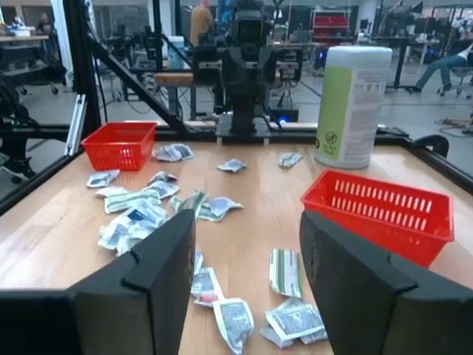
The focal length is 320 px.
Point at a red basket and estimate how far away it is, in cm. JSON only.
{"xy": [398, 215], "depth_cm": 41.2}
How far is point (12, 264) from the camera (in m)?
0.350
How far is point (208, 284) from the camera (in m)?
0.322
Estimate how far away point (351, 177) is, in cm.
44.0
